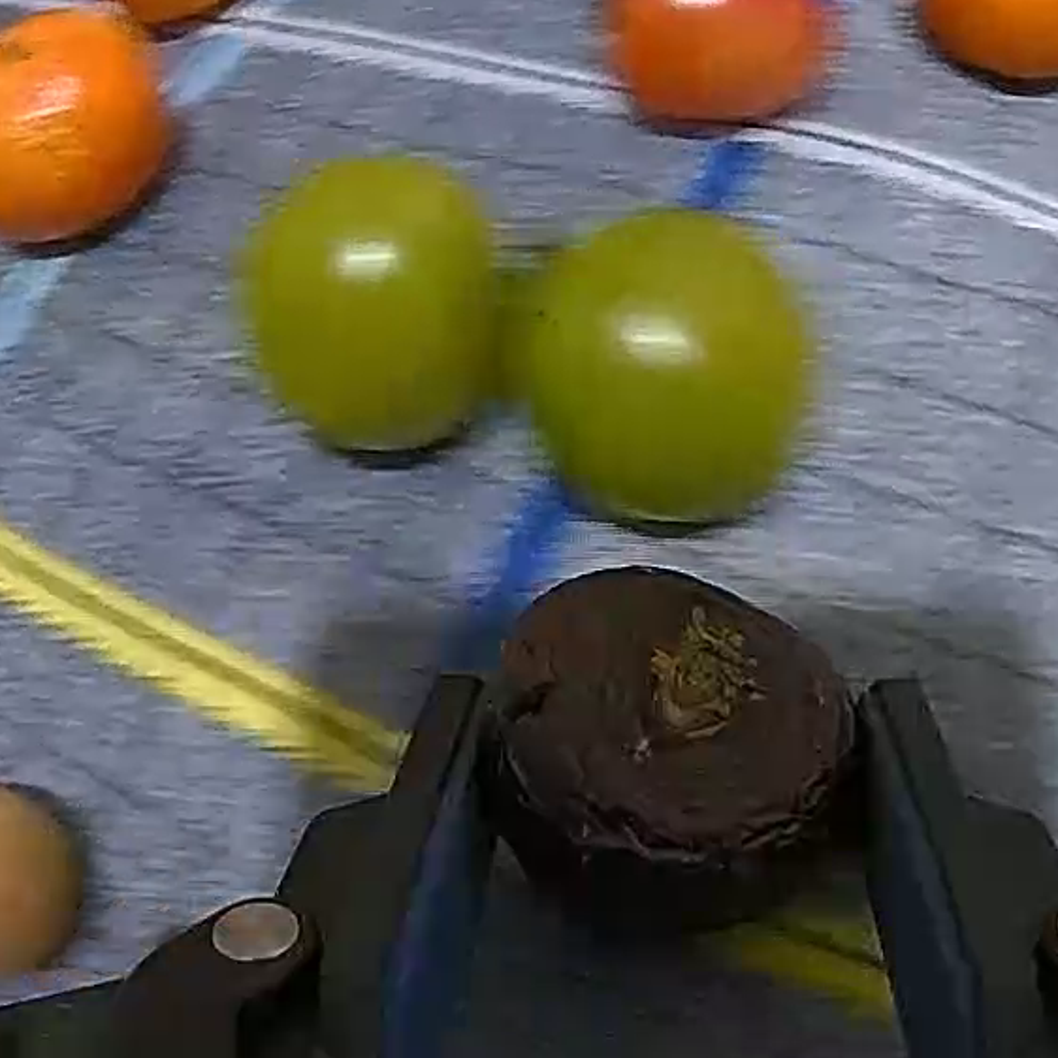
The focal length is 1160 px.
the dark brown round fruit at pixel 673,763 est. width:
35 mm.
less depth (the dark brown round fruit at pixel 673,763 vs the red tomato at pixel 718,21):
The dark brown round fruit.
